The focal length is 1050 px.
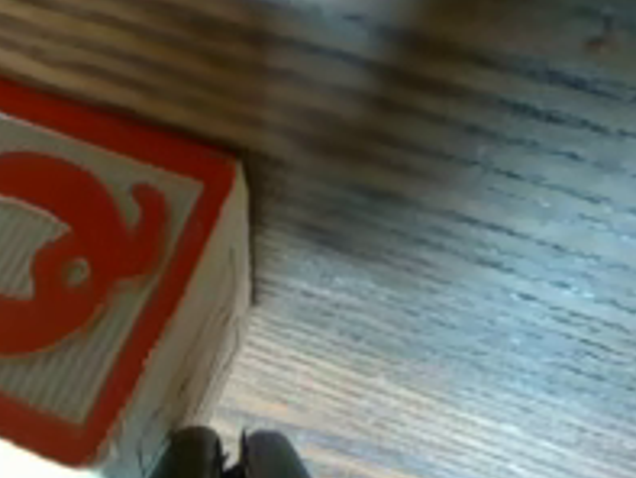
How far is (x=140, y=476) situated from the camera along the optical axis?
89 mm

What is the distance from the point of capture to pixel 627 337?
93 millimetres

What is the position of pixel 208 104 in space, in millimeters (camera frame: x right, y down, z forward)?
(-9, -11, 85)

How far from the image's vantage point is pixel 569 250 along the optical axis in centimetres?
8.6

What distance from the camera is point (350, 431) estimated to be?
0.133 m

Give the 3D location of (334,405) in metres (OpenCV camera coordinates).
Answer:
(0.002, 0.019, 0.128)

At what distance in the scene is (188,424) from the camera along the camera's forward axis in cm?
9.7

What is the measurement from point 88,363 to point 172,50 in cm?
2.5

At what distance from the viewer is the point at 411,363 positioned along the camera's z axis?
0.112 m

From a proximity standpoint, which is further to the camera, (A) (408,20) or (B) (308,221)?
(B) (308,221)

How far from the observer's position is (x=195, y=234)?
0.086m

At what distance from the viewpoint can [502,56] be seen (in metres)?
0.070

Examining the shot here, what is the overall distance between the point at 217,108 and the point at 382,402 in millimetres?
50

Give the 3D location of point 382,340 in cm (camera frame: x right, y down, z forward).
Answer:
(0.6, 1.0, 11.0)

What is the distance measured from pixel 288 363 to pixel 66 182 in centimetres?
4.4

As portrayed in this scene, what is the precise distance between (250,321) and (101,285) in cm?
3.6

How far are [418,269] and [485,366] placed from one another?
0.054ft

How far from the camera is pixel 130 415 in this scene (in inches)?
3.13
